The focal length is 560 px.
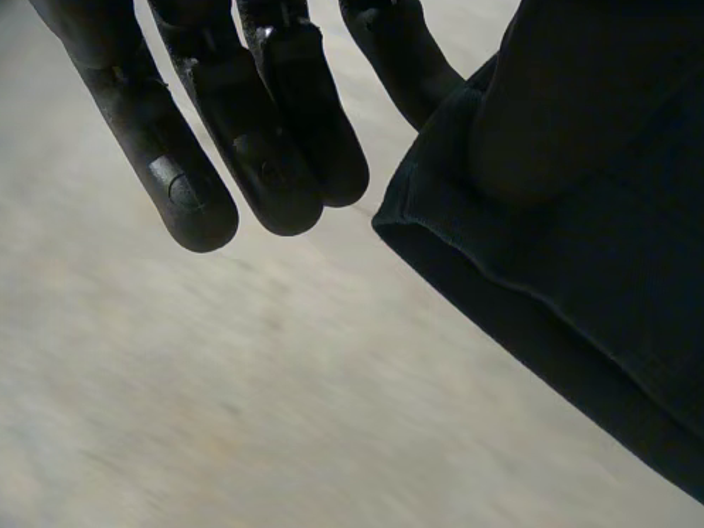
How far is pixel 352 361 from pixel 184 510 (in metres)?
0.229

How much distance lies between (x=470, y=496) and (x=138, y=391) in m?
0.388

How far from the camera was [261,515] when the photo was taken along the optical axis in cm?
55.1

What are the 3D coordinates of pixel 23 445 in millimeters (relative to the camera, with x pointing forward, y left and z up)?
(673, 396, -218)

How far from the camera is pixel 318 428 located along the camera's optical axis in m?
0.565

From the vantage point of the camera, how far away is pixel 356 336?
58.9cm

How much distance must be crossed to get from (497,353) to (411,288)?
0.365 ft

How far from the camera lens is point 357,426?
55.3cm

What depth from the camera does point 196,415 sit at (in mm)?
615

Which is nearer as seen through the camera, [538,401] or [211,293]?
[538,401]

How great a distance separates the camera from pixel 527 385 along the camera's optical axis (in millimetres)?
517

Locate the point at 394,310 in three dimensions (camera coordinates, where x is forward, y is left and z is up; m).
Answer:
(0.586, -0.044, -0.049)

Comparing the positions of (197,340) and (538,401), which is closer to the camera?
(538,401)

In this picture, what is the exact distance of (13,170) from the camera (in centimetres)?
87.8

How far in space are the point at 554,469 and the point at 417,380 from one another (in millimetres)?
144

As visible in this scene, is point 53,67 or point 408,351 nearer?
point 408,351

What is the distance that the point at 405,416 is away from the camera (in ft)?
1.778

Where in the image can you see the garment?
[633,251]
